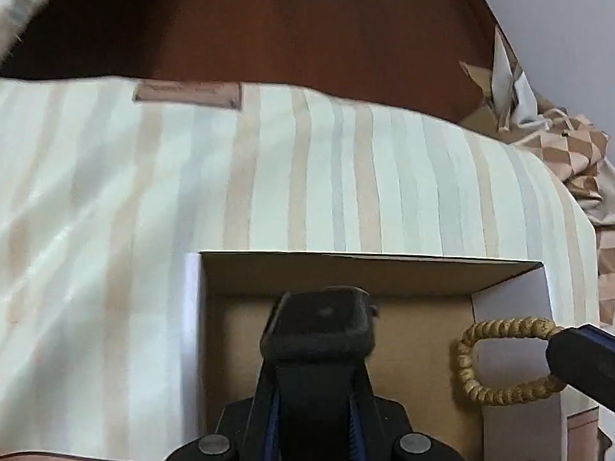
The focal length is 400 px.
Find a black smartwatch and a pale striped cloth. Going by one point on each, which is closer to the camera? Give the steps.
Black smartwatch: pixel (312, 326), depth ≈ 10.2 cm
Pale striped cloth: pixel (19, 317), depth ≈ 17.3 cm
Compare the depths: 10.2 < 17.3
Closer: black smartwatch
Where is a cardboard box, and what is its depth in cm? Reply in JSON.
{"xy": [427, 300], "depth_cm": 24.1}
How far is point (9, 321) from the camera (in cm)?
17.4
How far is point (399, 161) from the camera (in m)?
0.269
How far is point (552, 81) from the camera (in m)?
0.852
